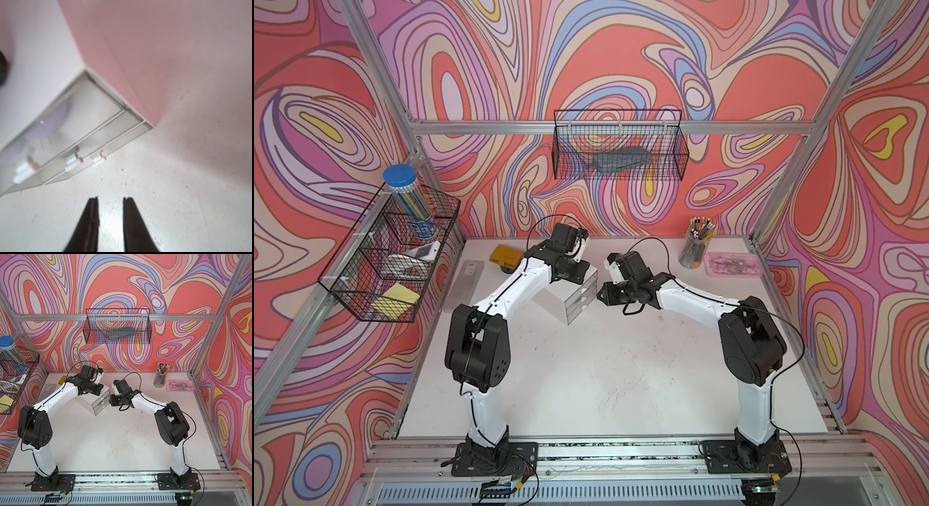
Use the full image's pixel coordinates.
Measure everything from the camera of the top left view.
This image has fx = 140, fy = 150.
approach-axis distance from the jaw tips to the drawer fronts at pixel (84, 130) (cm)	3
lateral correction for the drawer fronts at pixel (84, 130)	left
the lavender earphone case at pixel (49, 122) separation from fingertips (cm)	7
